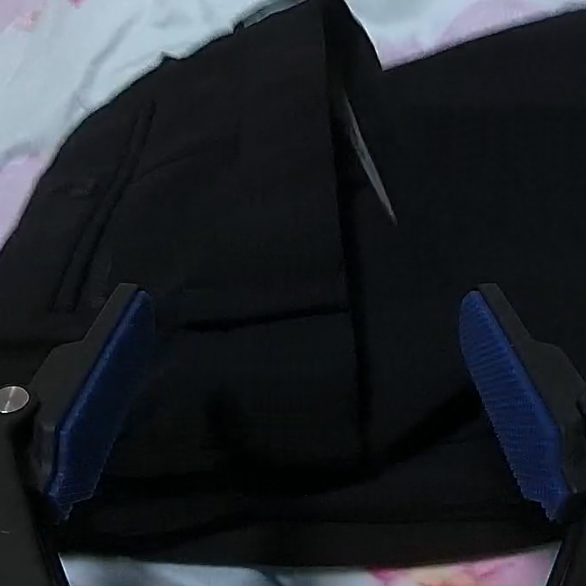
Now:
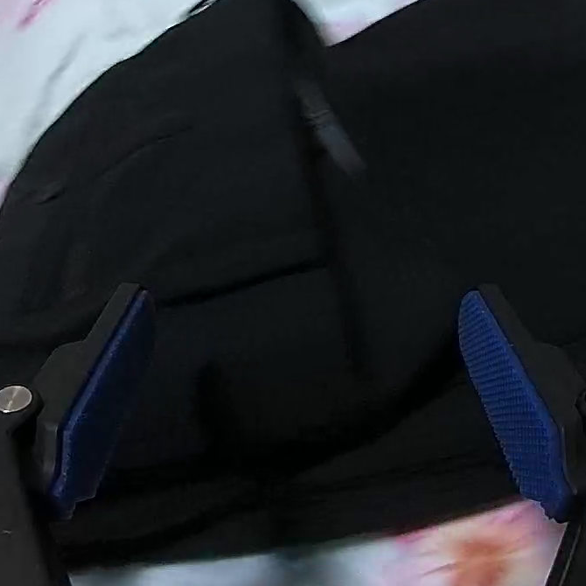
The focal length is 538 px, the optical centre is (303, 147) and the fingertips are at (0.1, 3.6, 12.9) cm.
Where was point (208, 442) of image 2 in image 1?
[214, 461]
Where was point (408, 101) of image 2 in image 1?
[451, 145]
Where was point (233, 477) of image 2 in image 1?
[235, 493]
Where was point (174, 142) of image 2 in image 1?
[213, 158]
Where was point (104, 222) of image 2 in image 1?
[136, 231]
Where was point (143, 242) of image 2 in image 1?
[172, 259]
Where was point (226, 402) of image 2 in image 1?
[234, 427]
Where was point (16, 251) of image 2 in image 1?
[44, 244]
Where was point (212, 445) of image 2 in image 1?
[217, 465]
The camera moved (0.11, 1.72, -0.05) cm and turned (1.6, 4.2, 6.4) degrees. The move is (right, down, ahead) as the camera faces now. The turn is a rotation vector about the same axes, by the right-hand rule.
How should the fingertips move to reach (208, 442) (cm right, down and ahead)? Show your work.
Same point in image 1: (214, 461)
Lens distortion: too large to triangulate
Estimated depth ≈ 13.9 cm
Right of the camera ≈ -2.8 cm
Down from the camera ≈ 8.6 cm
From the fingertips = (right, down, depth) - fingertips = (-2.8, 8.6, 13.9) - (0.1, 3.6, 12.9) = (-2.9, 5.0, 1.0) cm
Between the fingers? no
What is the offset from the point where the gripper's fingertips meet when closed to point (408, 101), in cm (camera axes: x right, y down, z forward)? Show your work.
Same point in image 1: (451, 145)
Lens distortion: small
Corrected for the turn = (451, 145) rotated by (-1.6, -4.2, -6.4) degrees = (409, 146)
Parallax in y = 146 - 101 = 45 px
Pixels from centre = 146 - 147 = -1 px
Depth = (focal length × move down - pixels from centre × move ahead) / parallax = (538 × 1.72 - (-1) × (-0.05)) / 45 = (925.36 - 0.05) / 45 = 925.31 / 45 = 20.6 cm
Right of the camera = (x - centre x) × depth / focal length = (408 - 303) × 20.6 / 538 = 4.0 cm
Down from the camera = (y - centre y) × depth / focal length = (101 - 147) × 20.6 / 538 = -1.8 cm
From the fingertips = (right, down, depth) - fingertips = (4.0, -1.8, 20.6) - (0.1, 3.6, 12.9) = (3.9, -5.4, 7.7) cm
Between the fingers? no
